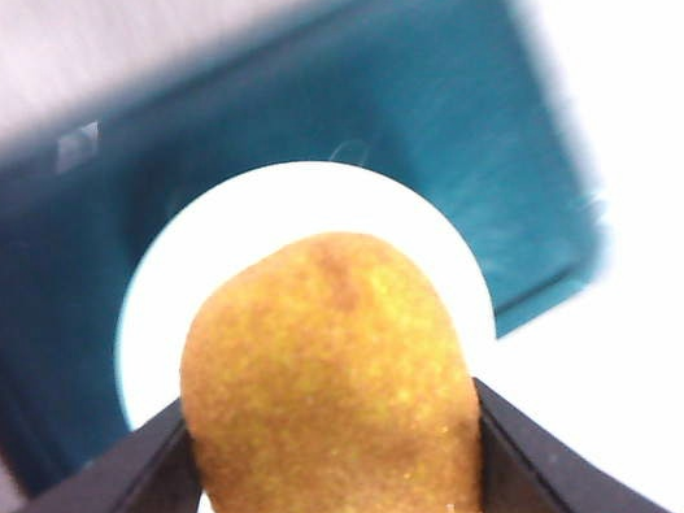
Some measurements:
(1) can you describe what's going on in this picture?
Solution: a lumpy golden-orange item is up close to the camera, between the dark fingers of a gripper. behind it there's a round white dish and a blurry teal tray-like thing, with a very bright white area on the right.
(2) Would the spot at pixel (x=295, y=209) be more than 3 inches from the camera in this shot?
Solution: yes
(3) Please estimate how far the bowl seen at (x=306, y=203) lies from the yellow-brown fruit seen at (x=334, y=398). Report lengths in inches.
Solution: around 5.1 inches
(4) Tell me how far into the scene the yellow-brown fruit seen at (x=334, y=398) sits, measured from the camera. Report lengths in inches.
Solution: around 3.6 inches
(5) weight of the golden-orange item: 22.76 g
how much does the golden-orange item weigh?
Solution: the golden-orange item weighs 22.76 g.
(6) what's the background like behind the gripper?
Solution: it's a blurry, pale background with a teal tray-like thing and a very bright white area on the right.
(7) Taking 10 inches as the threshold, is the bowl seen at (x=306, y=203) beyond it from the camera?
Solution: no
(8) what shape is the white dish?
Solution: round
